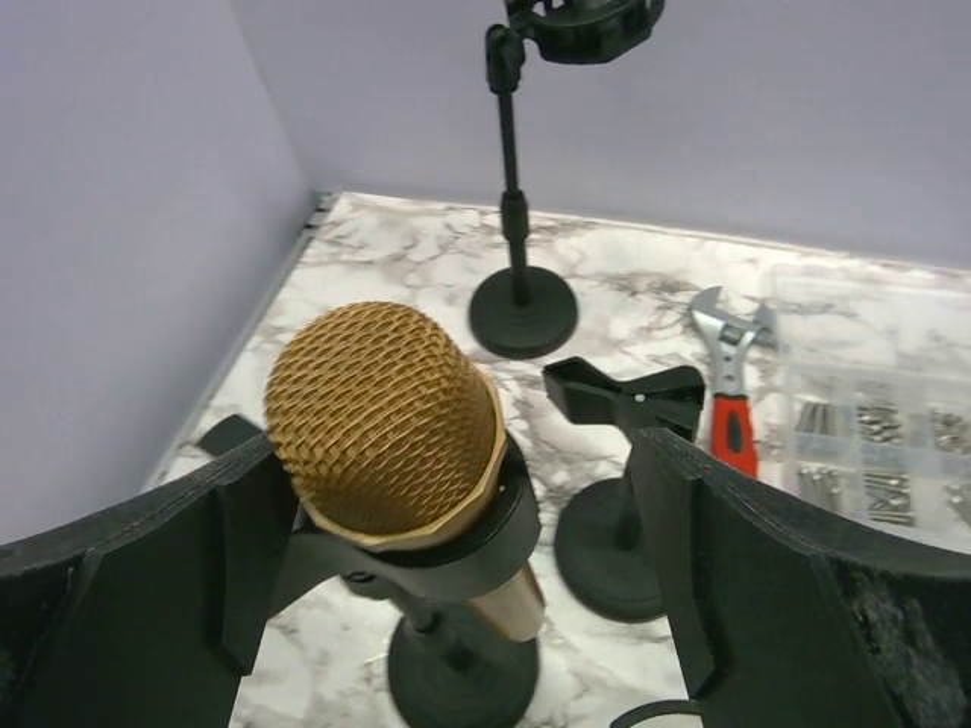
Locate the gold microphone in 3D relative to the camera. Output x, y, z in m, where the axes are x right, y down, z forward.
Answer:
(-0.019, 0.012, 0.112)
